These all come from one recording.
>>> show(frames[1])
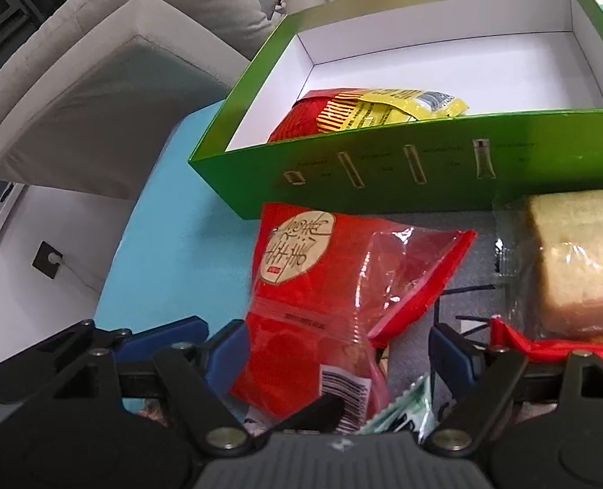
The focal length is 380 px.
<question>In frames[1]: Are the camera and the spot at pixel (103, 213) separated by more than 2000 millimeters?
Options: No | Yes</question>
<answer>No</answer>
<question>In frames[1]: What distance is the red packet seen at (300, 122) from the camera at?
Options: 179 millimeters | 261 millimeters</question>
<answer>261 millimeters</answer>
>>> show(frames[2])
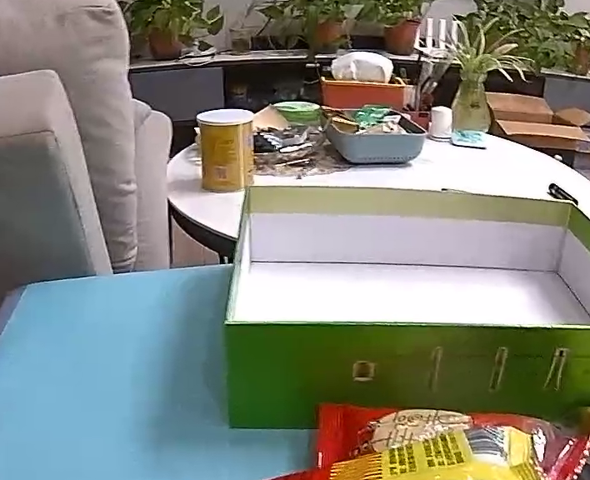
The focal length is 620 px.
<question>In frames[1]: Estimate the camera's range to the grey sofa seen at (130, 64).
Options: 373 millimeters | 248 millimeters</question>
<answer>373 millimeters</answer>
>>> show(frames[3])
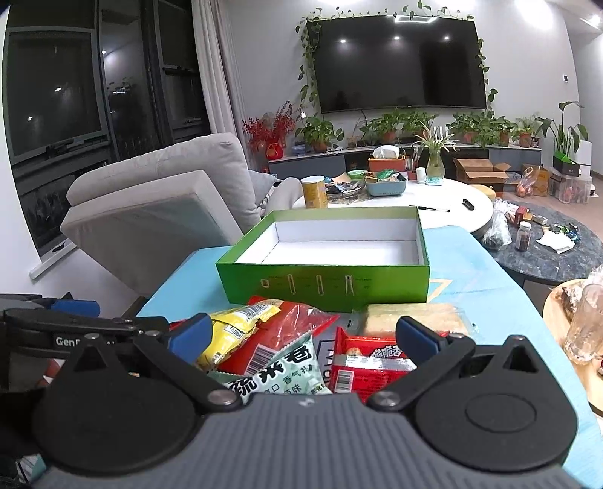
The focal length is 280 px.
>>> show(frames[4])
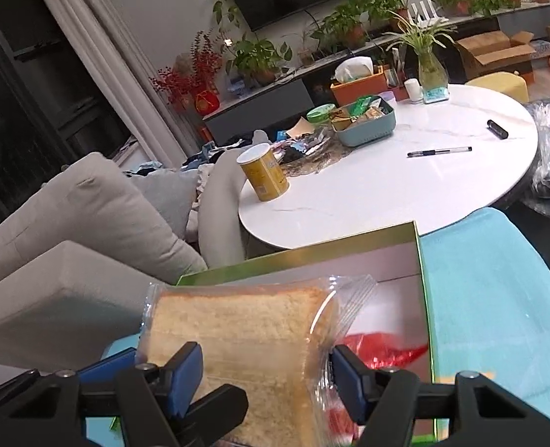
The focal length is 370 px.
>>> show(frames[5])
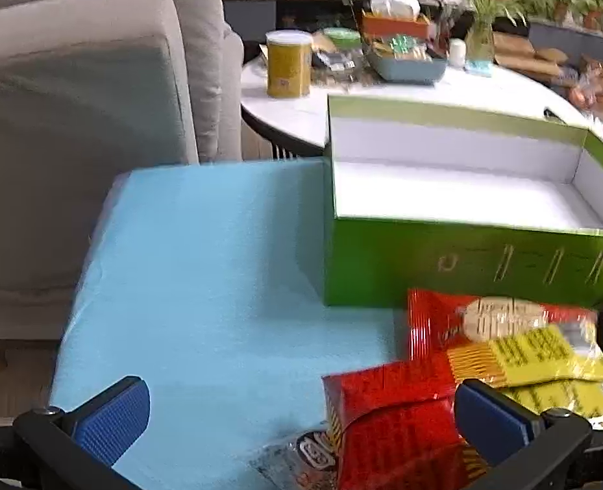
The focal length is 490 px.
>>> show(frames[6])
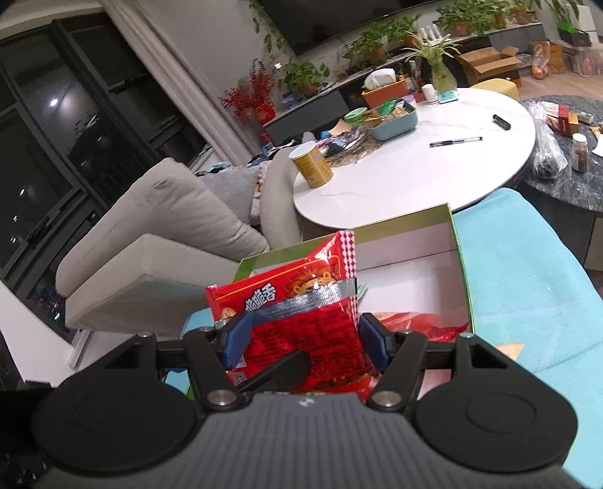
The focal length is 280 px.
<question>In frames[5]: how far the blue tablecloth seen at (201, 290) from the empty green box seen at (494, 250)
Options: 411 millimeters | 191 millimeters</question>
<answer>191 millimeters</answer>
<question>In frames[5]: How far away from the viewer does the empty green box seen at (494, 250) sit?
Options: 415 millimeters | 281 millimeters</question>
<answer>281 millimeters</answer>
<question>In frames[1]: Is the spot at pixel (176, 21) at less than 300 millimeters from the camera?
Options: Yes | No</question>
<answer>No</answer>
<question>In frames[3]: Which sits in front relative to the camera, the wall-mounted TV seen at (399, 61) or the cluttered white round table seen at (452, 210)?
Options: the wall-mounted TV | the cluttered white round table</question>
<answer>the cluttered white round table</answer>
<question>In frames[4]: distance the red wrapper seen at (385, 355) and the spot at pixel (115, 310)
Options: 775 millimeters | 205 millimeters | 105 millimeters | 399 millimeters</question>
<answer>399 millimeters</answer>
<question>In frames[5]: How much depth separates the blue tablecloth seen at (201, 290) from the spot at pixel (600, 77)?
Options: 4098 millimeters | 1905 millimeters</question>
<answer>1905 millimeters</answer>
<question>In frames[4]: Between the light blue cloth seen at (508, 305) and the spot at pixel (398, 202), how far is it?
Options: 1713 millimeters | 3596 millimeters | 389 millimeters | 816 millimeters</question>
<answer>389 millimeters</answer>
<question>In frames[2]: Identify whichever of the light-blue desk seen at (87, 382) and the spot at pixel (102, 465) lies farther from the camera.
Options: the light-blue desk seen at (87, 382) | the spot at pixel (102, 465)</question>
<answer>the light-blue desk seen at (87, 382)</answer>
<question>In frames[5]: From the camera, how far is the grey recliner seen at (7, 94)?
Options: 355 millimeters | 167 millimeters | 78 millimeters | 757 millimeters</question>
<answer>355 millimeters</answer>
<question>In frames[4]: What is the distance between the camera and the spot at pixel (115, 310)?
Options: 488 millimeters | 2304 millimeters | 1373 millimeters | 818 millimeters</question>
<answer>488 millimeters</answer>
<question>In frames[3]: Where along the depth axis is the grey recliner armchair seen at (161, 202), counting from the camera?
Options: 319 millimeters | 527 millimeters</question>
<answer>527 millimeters</answer>
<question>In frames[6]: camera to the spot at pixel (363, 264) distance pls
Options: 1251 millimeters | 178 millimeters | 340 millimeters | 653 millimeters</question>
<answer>340 millimeters</answer>
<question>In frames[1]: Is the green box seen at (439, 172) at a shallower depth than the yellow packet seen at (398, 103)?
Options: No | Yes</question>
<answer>Yes</answer>
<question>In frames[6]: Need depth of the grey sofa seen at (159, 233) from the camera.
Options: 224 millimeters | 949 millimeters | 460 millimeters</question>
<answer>460 millimeters</answer>
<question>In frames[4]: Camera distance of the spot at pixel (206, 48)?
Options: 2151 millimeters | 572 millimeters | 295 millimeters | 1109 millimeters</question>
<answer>2151 millimeters</answer>
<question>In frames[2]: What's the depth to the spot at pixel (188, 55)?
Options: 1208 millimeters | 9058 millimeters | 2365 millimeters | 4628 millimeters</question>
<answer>2365 millimeters</answer>
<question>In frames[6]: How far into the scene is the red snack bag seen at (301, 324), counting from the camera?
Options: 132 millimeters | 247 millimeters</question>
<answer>132 millimeters</answer>
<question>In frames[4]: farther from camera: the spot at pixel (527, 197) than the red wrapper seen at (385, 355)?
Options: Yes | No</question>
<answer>Yes</answer>
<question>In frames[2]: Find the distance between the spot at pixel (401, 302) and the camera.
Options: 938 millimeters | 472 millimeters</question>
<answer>472 millimeters</answer>
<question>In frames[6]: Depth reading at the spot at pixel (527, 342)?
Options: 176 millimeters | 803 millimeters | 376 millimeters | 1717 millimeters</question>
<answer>176 millimeters</answer>
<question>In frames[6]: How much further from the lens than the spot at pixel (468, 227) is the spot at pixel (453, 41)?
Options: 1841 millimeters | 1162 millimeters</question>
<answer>1162 millimeters</answer>
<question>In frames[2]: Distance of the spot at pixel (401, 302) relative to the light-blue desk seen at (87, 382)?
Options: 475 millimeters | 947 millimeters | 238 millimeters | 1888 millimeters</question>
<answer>238 millimeters</answer>
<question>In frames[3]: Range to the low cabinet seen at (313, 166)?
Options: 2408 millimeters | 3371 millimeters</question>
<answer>2408 millimeters</answer>
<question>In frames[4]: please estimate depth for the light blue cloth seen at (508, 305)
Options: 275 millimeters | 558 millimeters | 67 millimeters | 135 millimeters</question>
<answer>275 millimeters</answer>
